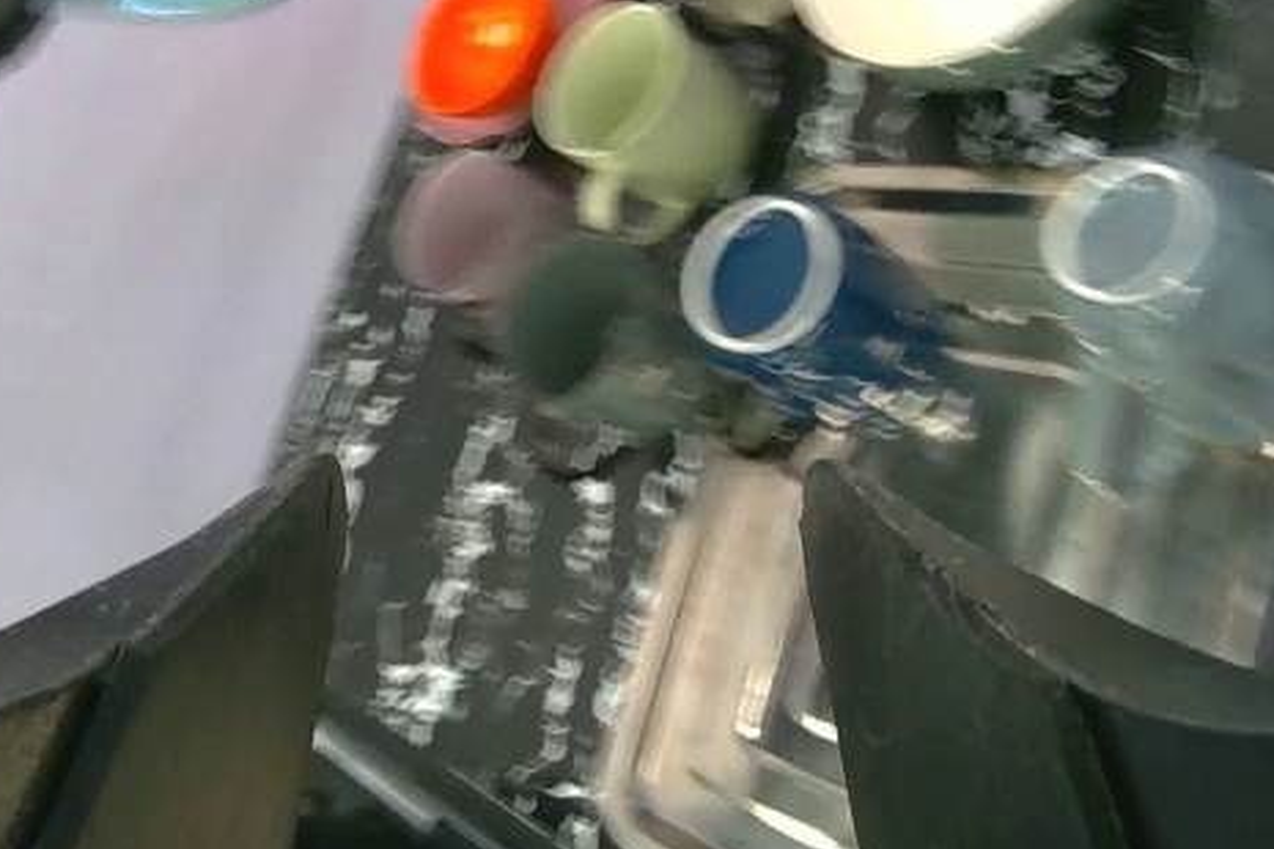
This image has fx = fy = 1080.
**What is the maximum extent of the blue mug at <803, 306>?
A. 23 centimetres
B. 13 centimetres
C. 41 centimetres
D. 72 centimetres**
B

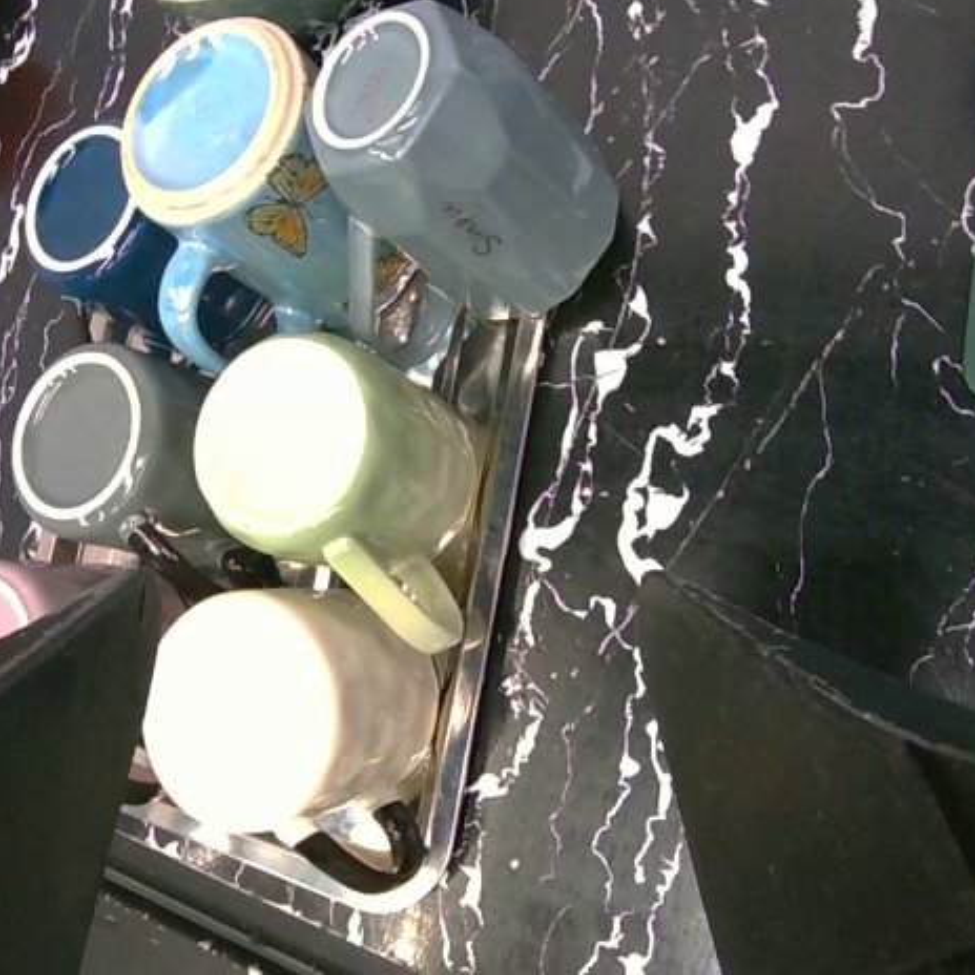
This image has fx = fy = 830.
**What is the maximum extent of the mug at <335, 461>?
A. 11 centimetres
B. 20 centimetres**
A

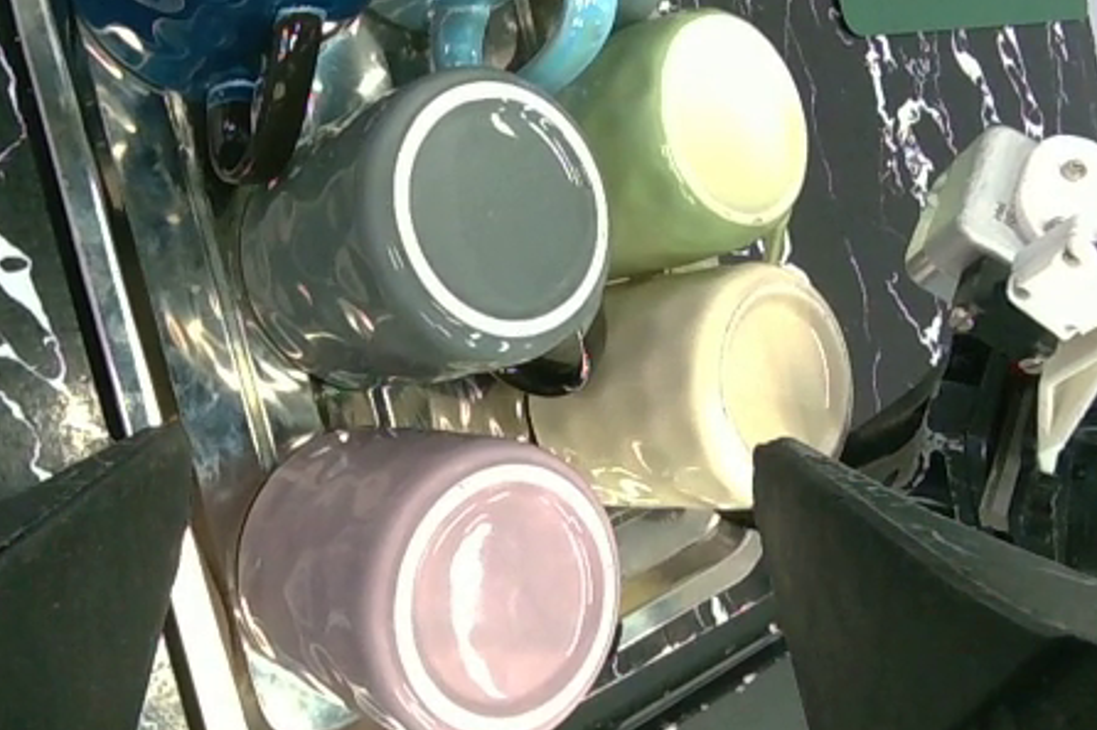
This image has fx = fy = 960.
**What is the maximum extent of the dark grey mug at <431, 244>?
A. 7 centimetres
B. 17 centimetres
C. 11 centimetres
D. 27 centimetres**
C

